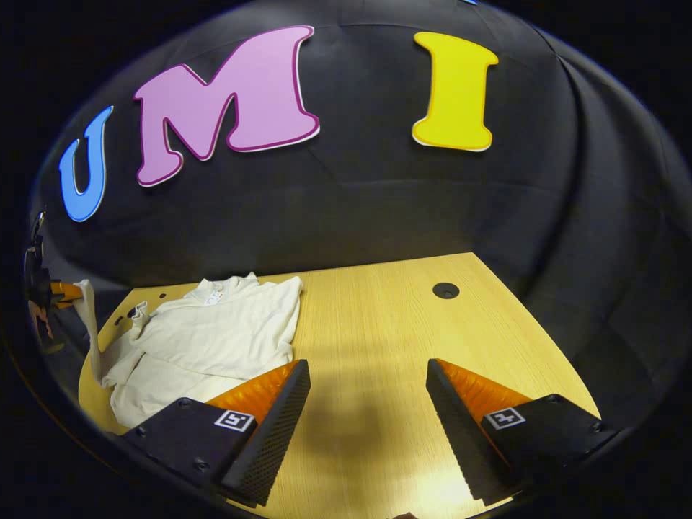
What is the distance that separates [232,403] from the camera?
8.4 cm

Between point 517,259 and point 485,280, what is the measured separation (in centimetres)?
19.6

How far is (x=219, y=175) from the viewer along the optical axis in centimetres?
34.6

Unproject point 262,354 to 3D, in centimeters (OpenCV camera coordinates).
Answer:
(-13.2, 16.5, 31.7)

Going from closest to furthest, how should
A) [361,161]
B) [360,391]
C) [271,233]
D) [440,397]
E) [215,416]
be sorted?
[215,416] < [440,397] < [360,391] < [361,161] < [271,233]

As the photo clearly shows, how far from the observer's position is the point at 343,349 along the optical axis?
1.142 ft

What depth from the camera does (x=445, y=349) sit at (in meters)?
0.311

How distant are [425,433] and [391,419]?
5.1 centimetres

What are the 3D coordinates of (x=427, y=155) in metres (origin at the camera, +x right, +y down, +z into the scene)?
(0.145, -0.216, 0.363)

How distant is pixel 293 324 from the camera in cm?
39.9

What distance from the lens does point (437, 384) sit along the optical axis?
108 mm

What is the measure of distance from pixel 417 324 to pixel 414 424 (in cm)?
19.8

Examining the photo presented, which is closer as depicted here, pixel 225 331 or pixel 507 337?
pixel 507 337

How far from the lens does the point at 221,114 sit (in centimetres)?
26.7

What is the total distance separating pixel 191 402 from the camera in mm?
68

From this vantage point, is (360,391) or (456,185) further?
(456,185)

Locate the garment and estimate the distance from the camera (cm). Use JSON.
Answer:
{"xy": [208, 339], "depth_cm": 37.6}

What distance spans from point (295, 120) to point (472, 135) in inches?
12.46
